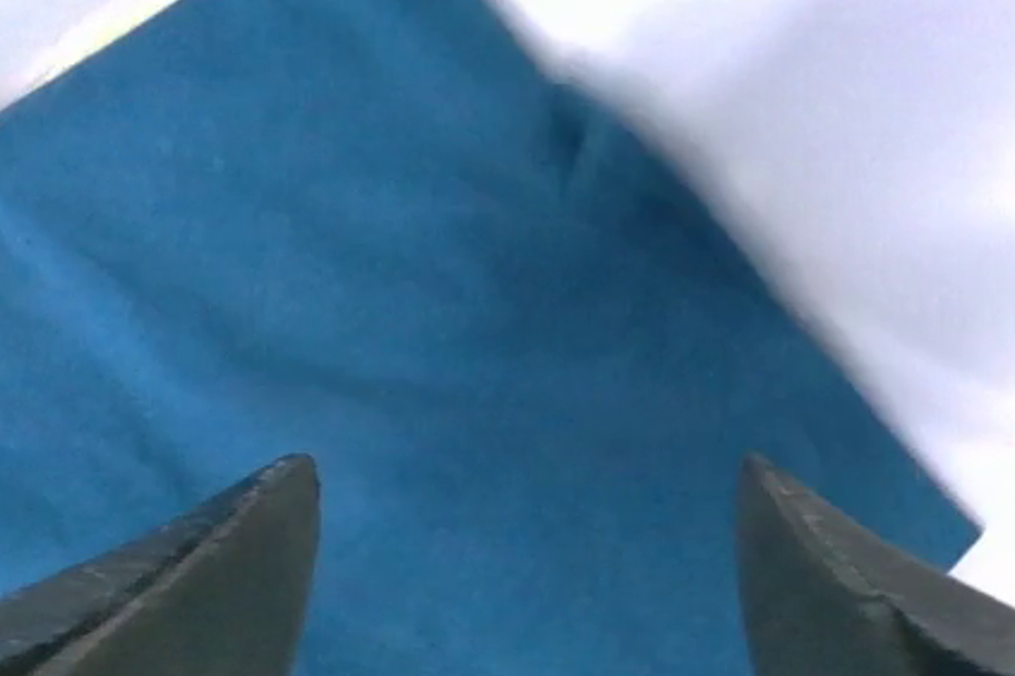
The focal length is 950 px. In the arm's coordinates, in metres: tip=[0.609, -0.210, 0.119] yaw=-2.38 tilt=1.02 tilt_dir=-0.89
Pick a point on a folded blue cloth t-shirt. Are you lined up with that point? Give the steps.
Folded blue cloth t-shirt: at (248, 300)
Going straight down, the gripper lands at: (492, 489)
Gap right in the picture ≈ -0.062 m
Gap up in the picture ≈ 0.047 m
Picture right, in the arm's axes = (cos(yaw), sin(yaw)) = (cos(-2.38), sin(-2.38)) = (-0.724, -0.690)
Picture up, in the arm's axes = (-sin(yaw), cos(yaw)) = (0.690, -0.724)
Move = gap right * picture right + gap up * picture up = -0.062 * (-0.724, -0.690) + 0.047 * (0.690, -0.724) = (0.077, 0.009) m
Target = tip + move = (0.609, -0.210) + (0.077, 0.009) = (0.686, -0.201) m
Length of the move = sqrt(0.077^2 + 0.009^2) = 0.078 m
Lined up (within 0.02 m)? 0.078 >= 0.02, so no
